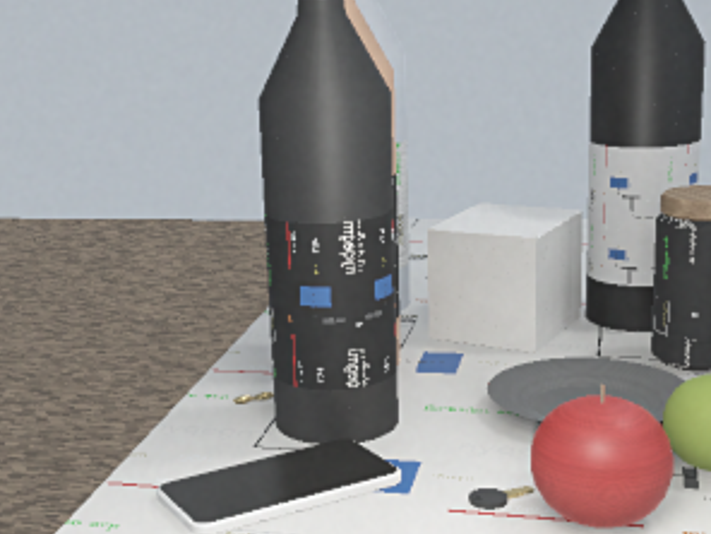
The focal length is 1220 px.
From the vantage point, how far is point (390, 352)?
845 mm

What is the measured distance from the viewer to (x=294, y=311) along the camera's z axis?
0.82 m

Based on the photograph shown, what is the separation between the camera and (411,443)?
0.84 m

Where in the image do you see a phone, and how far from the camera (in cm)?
(277, 487), 75.4 cm

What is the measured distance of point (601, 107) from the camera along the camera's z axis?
3.387 feet

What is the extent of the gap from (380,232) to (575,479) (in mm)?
219

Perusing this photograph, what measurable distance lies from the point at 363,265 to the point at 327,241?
30 millimetres

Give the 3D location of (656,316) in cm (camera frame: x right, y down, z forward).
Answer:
(22.9, 3.8, 97.0)

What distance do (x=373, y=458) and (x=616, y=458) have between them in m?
0.17

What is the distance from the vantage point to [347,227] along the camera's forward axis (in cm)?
80.0

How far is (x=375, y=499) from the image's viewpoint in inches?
29.71

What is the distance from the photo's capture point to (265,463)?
79.0 centimetres

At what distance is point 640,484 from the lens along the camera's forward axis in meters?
0.68

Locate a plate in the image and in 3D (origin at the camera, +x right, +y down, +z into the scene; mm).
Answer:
(580, 378), at (165, 83, 931)

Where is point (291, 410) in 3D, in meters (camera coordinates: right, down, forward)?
(-0.044, 0.099, 0.843)

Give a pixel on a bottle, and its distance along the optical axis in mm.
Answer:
[330,227], 798 mm

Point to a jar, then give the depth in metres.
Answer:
(700, 277), 0.937 metres
